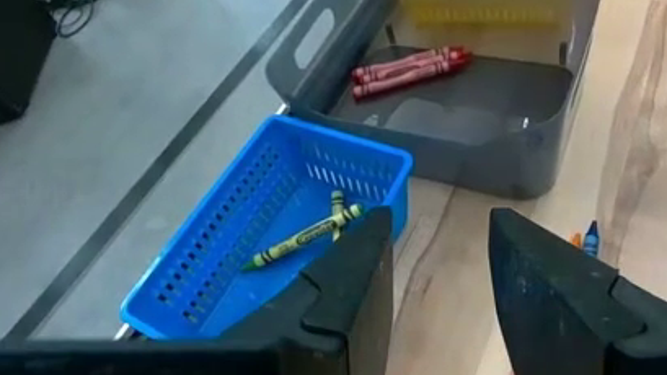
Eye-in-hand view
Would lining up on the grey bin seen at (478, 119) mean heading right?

Yes

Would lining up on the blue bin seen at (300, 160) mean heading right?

No

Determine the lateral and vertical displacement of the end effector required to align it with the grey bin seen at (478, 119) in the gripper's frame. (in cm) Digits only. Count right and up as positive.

(5.0, -6.3)

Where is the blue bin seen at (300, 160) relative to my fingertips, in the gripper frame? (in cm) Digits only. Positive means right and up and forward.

(-7.7, -8.6, 24.6)

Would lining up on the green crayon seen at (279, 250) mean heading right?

No

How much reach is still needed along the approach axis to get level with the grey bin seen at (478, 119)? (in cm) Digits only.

27.0

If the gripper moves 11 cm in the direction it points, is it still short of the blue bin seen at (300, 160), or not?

Yes

